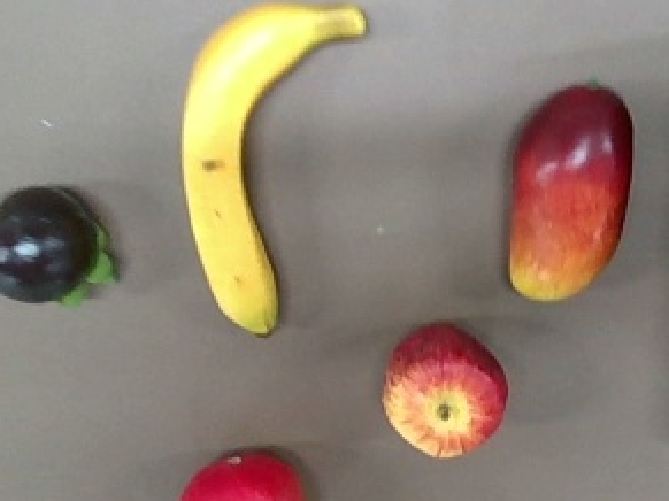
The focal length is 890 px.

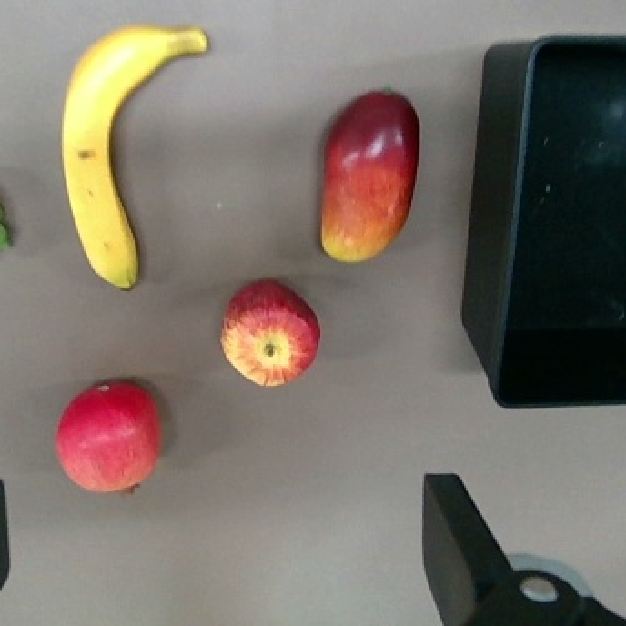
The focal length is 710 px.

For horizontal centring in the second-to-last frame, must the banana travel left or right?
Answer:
right
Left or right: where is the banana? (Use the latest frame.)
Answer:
left
